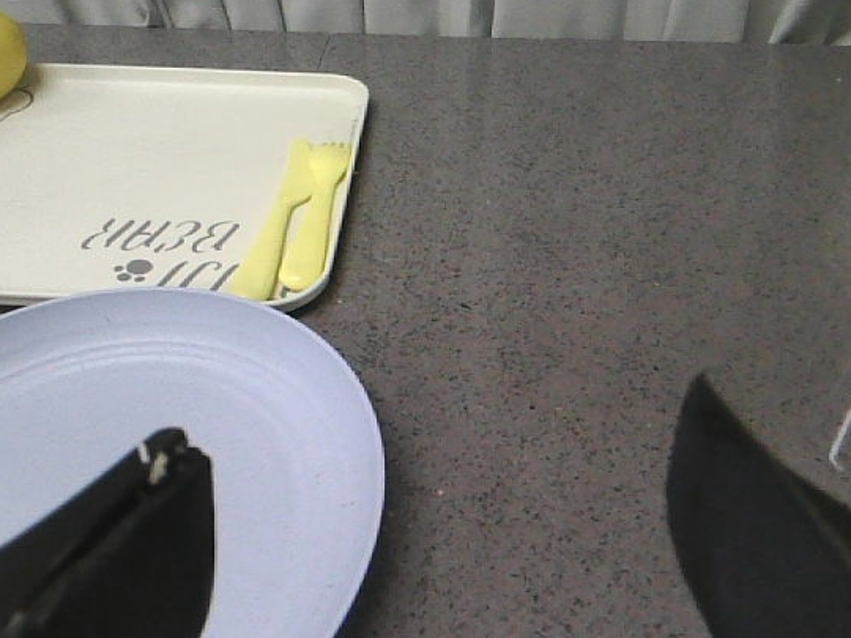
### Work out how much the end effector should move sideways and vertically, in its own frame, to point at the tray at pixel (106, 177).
20.4 centimetres to the left and 5.0 centimetres down.

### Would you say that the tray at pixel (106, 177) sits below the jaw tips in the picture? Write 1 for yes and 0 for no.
0.

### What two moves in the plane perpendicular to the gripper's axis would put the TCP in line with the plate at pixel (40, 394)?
17.4 centimetres to the left and 10.6 centimetres down.

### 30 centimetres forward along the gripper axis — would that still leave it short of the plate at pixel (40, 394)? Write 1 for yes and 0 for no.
0

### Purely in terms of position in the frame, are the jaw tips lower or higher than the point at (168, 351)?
Lower.

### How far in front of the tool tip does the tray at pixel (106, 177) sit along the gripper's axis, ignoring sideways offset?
38.3 centimetres.

